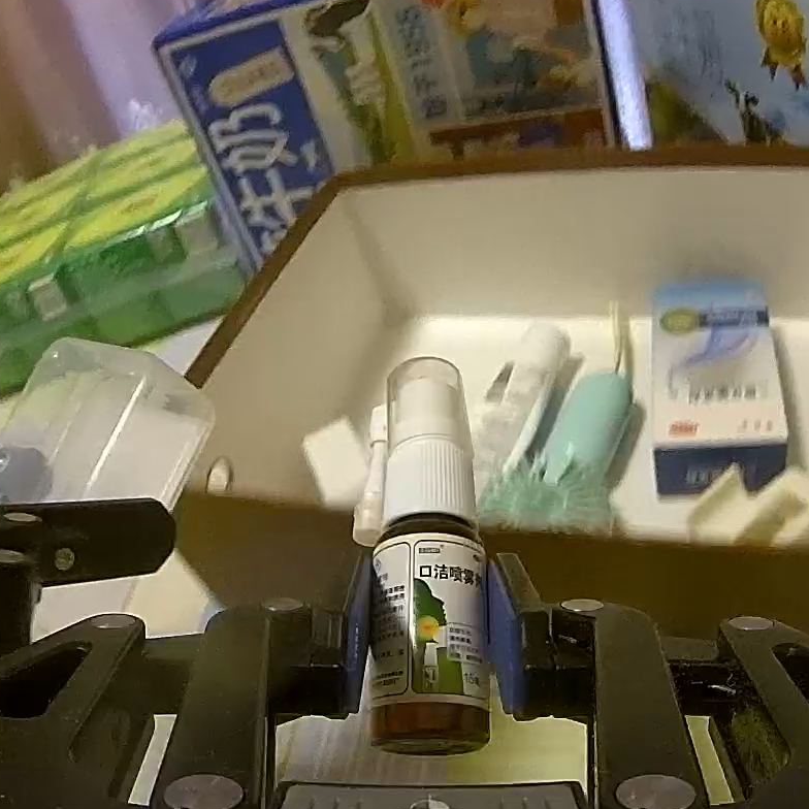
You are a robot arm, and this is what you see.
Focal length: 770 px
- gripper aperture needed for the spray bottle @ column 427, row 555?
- 2.0 cm.
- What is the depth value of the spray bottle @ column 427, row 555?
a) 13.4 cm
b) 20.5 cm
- a
